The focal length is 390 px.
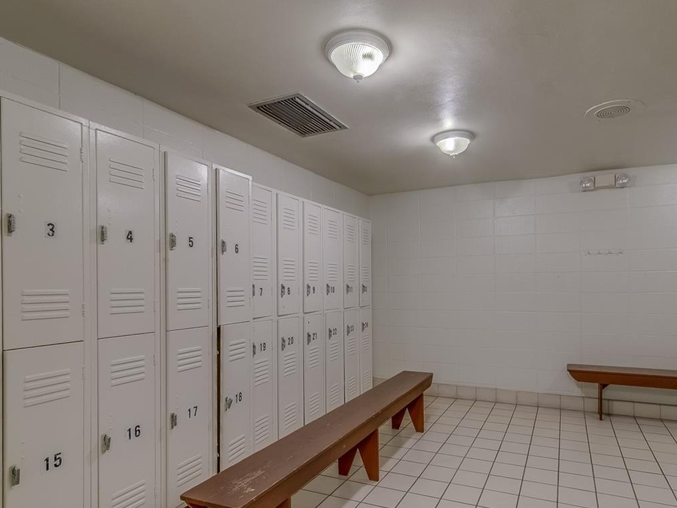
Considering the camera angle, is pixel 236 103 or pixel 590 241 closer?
pixel 236 103

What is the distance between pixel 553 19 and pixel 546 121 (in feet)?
4.76

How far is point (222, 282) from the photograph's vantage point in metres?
3.25

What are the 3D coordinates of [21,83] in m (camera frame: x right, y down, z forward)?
(-1.81, -0.98, 2.60)

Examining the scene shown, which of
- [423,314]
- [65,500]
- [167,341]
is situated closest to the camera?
[65,500]

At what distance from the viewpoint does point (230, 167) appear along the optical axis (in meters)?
3.96

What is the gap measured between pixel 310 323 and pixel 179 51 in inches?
108

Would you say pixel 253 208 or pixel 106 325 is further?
pixel 253 208

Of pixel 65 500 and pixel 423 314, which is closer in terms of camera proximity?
pixel 65 500

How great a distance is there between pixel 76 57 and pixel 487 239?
471 centimetres

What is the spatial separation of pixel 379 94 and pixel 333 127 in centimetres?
77

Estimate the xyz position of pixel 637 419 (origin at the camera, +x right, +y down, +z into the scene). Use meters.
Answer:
(3.68, 2.03, 4.22)

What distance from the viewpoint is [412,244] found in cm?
596

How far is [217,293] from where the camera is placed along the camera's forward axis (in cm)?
322

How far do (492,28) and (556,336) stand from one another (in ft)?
13.5

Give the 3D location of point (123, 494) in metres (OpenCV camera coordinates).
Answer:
(-1.26, 1.46, 2.44)

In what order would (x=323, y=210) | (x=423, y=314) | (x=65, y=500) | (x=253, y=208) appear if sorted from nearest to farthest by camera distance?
1. (x=65, y=500)
2. (x=253, y=208)
3. (x=323, y=210)
4. (x=423, y=314)

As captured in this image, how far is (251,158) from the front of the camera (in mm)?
4229

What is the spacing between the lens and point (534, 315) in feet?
16.3

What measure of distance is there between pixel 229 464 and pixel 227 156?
2.73 meters

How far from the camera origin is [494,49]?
2321 millimetres

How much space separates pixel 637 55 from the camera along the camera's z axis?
7.44 feet

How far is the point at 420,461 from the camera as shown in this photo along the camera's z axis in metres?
3.47
